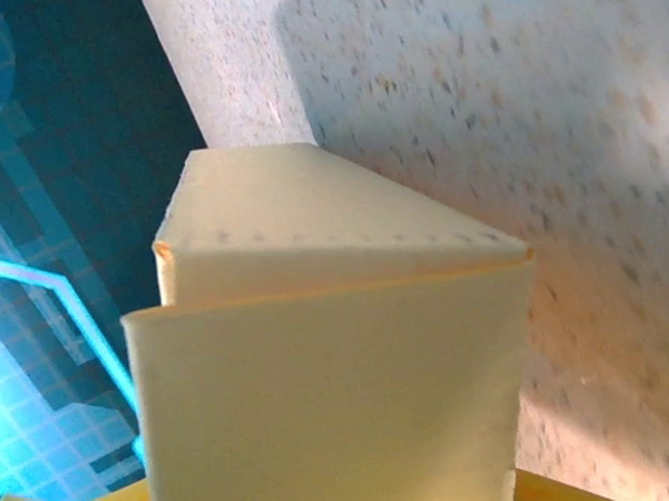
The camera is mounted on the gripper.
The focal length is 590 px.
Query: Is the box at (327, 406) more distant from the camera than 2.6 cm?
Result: yep
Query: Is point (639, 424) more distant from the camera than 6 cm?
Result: yep
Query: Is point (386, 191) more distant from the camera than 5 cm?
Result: yep
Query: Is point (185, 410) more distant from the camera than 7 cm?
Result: nope
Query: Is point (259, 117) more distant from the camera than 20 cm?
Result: yep
